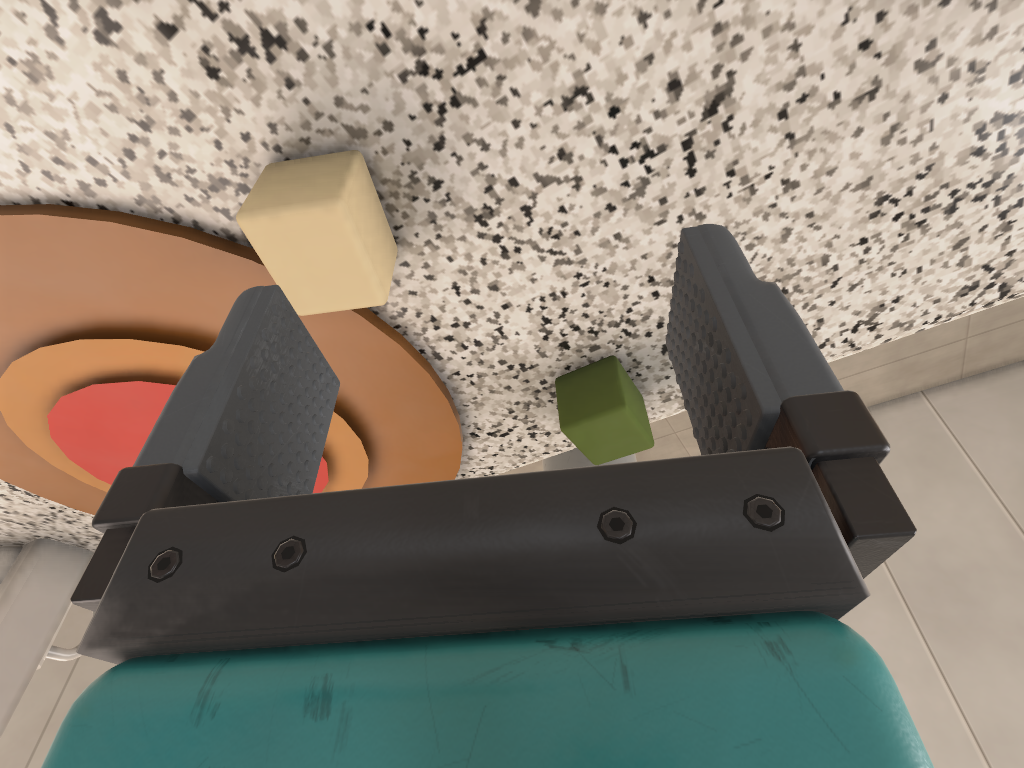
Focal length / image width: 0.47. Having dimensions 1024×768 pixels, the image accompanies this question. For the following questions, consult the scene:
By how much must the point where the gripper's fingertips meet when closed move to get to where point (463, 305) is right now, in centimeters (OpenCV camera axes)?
(-1.8, -2.2, 12.5)

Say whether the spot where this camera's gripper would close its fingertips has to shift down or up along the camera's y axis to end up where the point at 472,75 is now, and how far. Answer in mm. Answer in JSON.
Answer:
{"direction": "up", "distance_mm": 91}

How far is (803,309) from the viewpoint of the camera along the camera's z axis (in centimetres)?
26.4

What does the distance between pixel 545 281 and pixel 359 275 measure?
0.093 metres

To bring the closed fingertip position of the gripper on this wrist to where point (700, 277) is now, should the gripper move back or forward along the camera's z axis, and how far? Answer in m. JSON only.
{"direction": "back", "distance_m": 0.028}

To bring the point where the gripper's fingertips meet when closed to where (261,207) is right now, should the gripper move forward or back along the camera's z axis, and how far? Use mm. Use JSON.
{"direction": "forward", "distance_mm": 41}

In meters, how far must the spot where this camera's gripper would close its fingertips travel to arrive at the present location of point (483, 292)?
0.123

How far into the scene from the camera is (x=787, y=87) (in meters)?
0.180

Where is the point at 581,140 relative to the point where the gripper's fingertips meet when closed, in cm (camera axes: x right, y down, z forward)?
(3.4, -7.7, 6.3)

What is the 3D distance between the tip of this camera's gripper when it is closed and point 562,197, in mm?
105

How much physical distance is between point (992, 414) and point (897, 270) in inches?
63.46

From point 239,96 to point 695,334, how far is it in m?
0.180

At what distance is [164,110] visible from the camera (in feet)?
0.593

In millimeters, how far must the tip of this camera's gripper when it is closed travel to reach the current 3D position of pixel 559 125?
102

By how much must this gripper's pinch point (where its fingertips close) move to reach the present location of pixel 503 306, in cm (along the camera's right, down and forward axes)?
(0.2, -2.2, 12.7)

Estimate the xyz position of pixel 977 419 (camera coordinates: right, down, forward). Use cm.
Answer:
(130.2, 9.9, 138.7)

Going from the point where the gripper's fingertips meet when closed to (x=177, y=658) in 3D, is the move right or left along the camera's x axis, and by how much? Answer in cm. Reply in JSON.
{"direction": "left", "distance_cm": 3.5}

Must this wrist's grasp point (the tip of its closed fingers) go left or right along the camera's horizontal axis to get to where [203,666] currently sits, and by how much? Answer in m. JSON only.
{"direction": "left", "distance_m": 0.030}

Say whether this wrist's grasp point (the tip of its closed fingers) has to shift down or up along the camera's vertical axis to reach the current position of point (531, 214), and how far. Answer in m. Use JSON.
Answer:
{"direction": "up", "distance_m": 0.056}

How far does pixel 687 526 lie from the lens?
61 mm
